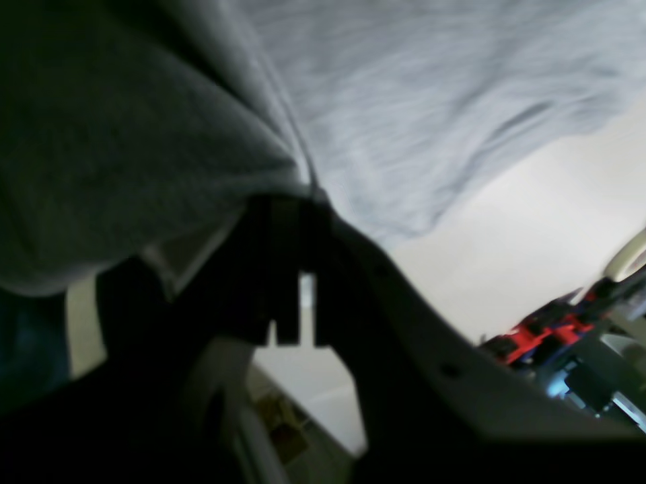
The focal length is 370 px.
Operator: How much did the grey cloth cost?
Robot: Can't tell from the photo.
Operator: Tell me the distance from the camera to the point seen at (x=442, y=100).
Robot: 8.2 in
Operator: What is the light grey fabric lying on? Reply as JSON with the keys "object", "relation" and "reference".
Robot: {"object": "light grey fabric", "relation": "on", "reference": "white surface"}
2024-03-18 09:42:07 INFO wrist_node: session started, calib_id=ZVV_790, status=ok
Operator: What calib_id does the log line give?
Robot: ZVV_790
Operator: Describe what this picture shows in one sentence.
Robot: A blurry close-up shows dark gripper fingers at a piece of grey fabric, with more light grey fabric lying on a white surface and some small red and black items off to the right.
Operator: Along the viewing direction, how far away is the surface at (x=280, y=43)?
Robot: 5.4 in
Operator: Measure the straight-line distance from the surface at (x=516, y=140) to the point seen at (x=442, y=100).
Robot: 3.4 in
